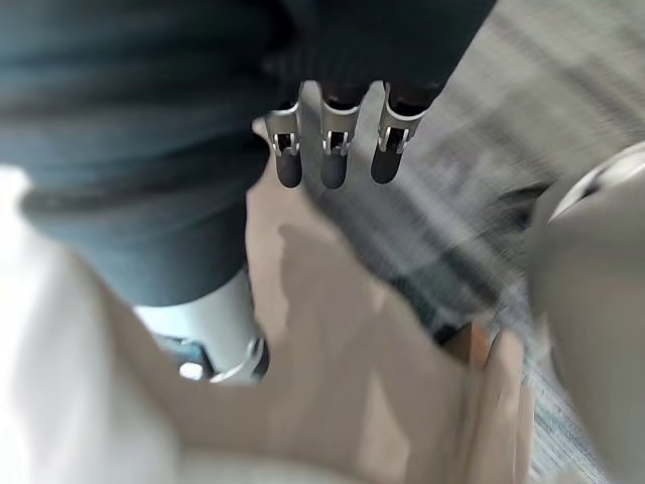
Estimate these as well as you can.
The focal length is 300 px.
Query: depth from camera for point (194, 248)
In cm, please.
Result: Roughly 6.5 cm
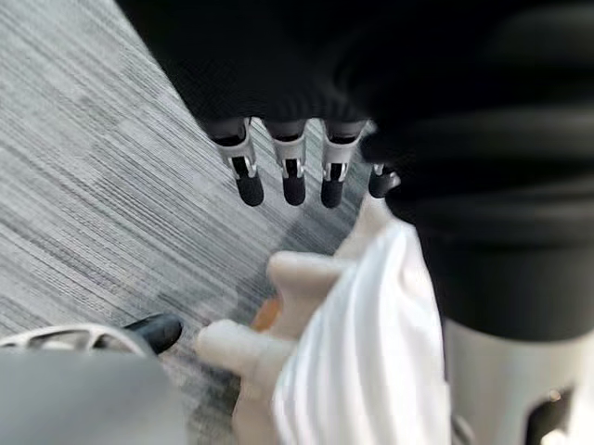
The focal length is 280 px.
Query: depth from camera for point (175, 153)
In cm, please.
Result: Roughly 57.6 cm
